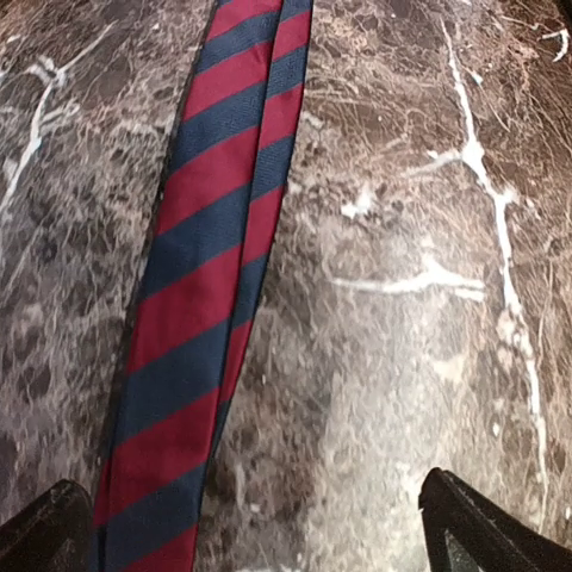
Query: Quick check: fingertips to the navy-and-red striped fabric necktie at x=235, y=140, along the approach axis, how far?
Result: 108 mm.
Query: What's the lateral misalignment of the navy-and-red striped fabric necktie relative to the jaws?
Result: 8 mm to the left.
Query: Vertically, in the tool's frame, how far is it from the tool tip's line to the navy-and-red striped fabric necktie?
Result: 77 mm up.
